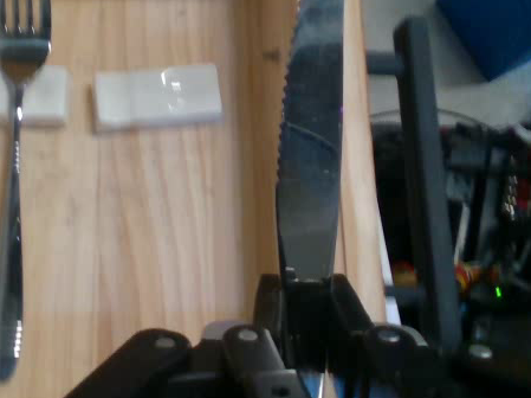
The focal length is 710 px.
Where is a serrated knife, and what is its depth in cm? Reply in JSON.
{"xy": [312, 140], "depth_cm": 17.6}
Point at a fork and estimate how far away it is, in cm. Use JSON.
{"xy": [15, 162], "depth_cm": 41.2}
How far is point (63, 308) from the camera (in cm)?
40.0
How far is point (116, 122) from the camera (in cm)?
41.7
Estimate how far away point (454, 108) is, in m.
1.095
